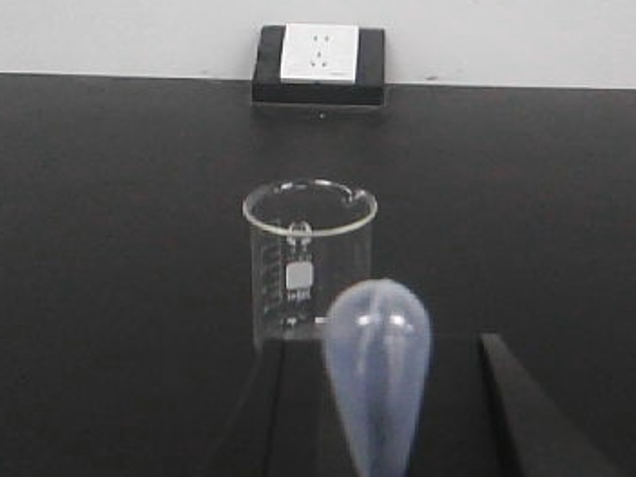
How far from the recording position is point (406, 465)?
0.314ft

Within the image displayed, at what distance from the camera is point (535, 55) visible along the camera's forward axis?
1.049m

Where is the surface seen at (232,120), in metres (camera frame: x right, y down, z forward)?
(-0.090, -0.125, 0.950)

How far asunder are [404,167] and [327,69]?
0.224 metres

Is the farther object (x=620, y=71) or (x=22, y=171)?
(x=620, y=71)

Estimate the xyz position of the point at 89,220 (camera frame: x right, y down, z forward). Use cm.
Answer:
(-18.2, -1.5, 73.4)

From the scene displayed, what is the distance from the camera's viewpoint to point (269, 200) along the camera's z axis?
0.533m

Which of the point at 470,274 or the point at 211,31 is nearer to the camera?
the point at 470,274

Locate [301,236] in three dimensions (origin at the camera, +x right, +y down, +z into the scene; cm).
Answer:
(-0.9, -0.1, 48.7)

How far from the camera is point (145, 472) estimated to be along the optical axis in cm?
46.5

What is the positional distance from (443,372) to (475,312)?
49.6 cm

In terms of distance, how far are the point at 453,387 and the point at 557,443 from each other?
0.017 metres

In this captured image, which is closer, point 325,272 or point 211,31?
point 325,272

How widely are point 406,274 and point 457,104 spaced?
408 mm

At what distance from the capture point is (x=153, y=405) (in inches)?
20.26

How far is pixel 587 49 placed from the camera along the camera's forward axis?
104.0cm

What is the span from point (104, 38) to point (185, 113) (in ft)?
0.608

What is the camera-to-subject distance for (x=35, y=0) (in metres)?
1.065

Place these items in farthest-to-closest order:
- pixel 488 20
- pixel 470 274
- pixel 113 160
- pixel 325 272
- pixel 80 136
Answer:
pixel 488 20 > pixel 80 136 > pixel 113 160 > pixel 470 274 > pixel 325 272

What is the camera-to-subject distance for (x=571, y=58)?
41.23 inches

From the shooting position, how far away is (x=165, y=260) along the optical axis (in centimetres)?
67.0

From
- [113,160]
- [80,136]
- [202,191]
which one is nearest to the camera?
[202,191]

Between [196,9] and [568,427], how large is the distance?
101.6 cm
